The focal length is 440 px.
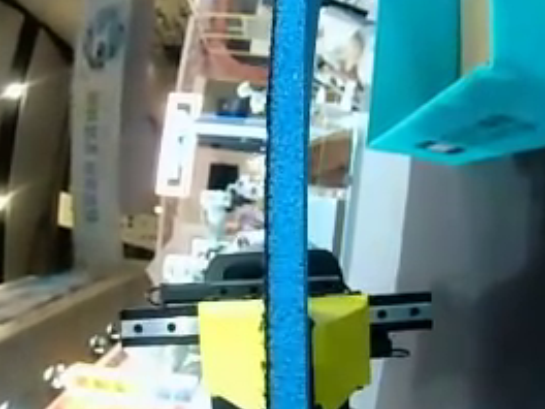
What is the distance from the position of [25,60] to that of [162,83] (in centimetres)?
228.9

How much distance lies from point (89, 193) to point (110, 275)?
4.523ft

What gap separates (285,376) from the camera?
2.49 inches

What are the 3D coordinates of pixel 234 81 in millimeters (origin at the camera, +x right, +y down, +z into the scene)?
(-581, -1871, 6398)

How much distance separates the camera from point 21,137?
5.938 m

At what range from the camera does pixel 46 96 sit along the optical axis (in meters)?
6.313

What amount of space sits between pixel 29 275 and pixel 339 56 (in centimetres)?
600.1

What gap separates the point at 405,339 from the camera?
2.371 feet

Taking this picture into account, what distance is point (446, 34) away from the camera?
0.608 meters

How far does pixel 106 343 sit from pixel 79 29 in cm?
480.4

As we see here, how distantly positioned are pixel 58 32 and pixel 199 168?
11.148ft

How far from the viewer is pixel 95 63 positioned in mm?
6028

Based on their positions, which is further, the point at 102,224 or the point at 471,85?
the point at 102,224

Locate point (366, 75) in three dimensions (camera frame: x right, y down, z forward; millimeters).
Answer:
(516, -744, 2356)

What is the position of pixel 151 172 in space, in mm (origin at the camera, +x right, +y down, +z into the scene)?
(-1859, -532, 6560)

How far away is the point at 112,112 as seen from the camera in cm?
616.4

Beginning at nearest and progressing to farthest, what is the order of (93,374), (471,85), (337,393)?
(337,393) → (471,85) → (93,374)

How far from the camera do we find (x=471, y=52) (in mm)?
560

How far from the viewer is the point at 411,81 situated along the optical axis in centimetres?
60.7

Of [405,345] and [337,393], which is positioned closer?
[337,393]

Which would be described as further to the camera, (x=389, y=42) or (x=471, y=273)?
(x=389, y=42)

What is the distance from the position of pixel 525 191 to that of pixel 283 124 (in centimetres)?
43.0

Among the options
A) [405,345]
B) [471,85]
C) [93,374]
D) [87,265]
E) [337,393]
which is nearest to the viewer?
[337,393]
